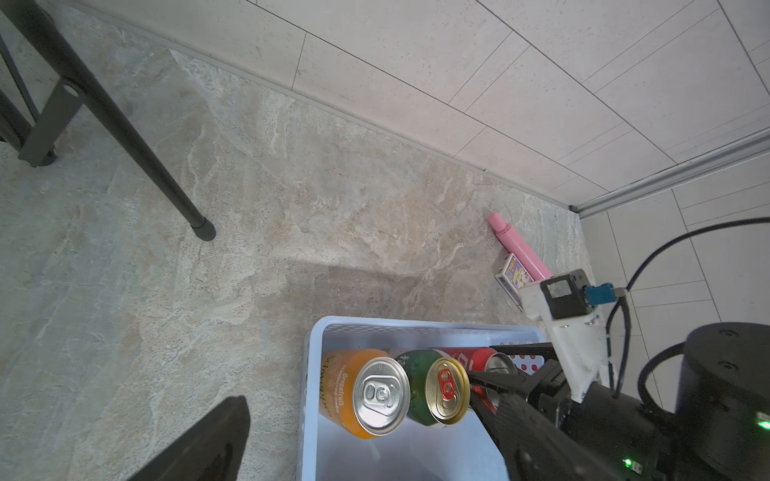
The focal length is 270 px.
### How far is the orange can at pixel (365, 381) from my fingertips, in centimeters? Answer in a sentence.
Measured at the fingertips, my distance to the orange can at pixel (365, 381) is 12.2 centimeters.

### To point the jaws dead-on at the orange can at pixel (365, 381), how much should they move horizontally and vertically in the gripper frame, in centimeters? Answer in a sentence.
The in-plane displacement from the gripper axis to the orange can at pixel (365, 381) amounts to 0.7 centimeters to the left and 9.0 centimeters down.

